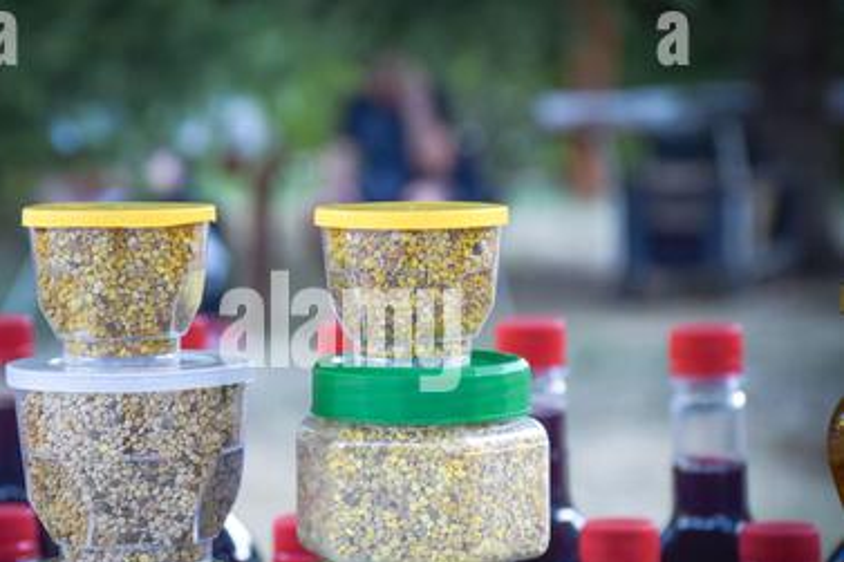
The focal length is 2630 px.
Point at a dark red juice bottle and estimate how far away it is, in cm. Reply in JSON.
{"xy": [563, 513], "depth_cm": 125.0}
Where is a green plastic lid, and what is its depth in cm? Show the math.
Location: (422, 392)
Endpoints: (314, 395), (527, 388)
Size in the image = √((527 − 314)² + (395 − 388)²) = 213 px
Physical size ≈ 8.1 cm
Distance = focal length × physical size / size in the image = 2630 × 8.1 / 213 = 100.0 cm
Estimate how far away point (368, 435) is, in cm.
100.5
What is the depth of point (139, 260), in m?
1.033
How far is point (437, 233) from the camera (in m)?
1.016
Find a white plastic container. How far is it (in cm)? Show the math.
Location: (133, 460)
Endpoints: (19, 415), (233, 500)
Size in the image = √((233 − 19)² + (500 − 415)²) = 230 px
Physical size ≈ 9.0 cm
Distance = focal length × physical size / size in the image = 2630 × 9.0 / 230 = 102.9 cm
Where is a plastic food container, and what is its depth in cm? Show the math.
Location: (424, 469)
Endpoints: (298, 469), (547, 471)
Size in the image = √((547 − 298)² + (471 − 469)²) = 249 px
Physical size ≈ 9.5 cm
Distance = focal length × physical size / size in the image = 2630 × 9.5 / 249 = 100.3 cm
